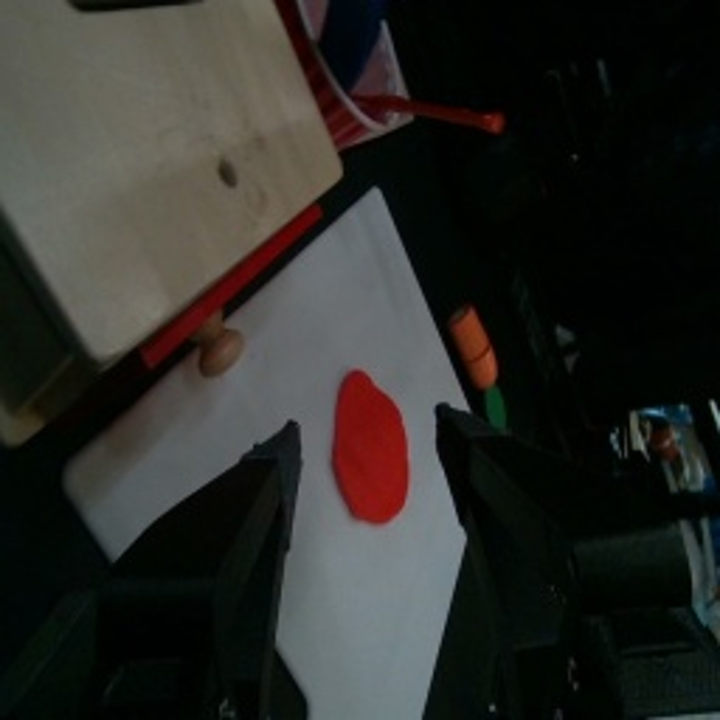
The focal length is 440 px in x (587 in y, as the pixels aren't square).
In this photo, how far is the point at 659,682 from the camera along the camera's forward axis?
6.4 cm

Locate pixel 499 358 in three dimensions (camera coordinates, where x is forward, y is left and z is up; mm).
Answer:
(537, -170, 3)

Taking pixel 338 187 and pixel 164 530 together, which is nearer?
pixel 164 530

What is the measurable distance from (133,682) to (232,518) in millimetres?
26

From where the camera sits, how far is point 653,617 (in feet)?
0.234

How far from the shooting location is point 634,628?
0.230ft

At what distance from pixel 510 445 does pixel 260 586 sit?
0.068 m

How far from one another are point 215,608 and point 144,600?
0.011 m

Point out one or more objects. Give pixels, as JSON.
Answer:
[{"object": "dough", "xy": [375, 445]}]

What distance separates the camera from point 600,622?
0.233ft

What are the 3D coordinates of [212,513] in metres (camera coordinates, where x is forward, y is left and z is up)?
(0.089, 0.030, -0.023)

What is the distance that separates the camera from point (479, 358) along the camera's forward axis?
1.472 feet

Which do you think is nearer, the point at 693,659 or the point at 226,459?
the point at 693,659

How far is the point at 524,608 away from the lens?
10.5 centimetres

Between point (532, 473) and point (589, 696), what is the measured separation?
0.032m

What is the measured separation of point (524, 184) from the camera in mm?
487

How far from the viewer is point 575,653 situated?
74 millimetres

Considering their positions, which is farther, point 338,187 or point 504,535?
point 338,187
